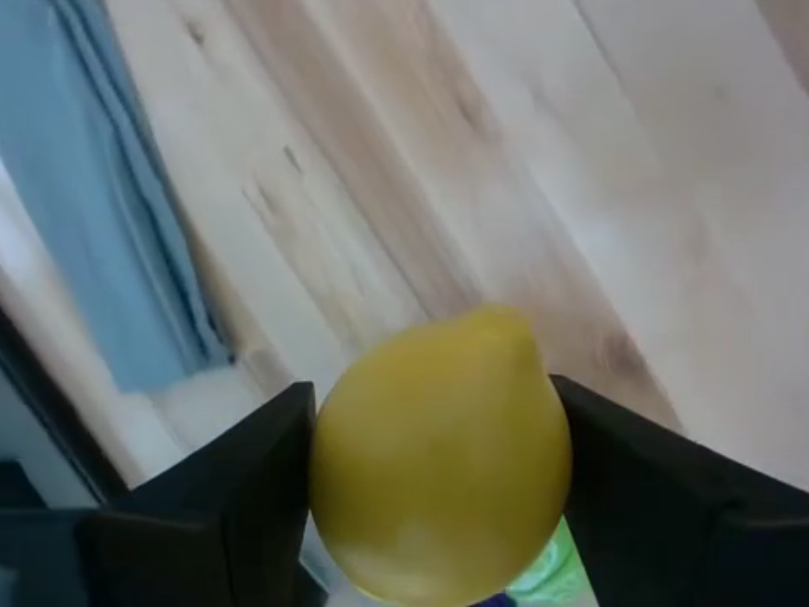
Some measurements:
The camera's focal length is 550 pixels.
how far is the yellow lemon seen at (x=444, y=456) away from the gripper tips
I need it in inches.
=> 1.2 inches
